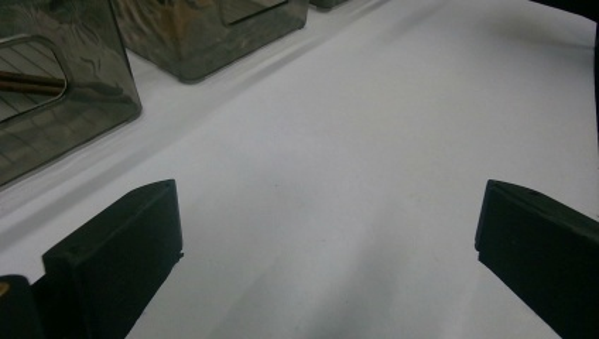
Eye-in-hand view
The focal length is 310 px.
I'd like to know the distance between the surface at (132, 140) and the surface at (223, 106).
Roughly 0.060 m

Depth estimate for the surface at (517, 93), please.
Roughly 0.271 m

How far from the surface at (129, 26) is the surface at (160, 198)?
Roughly 0.191 m

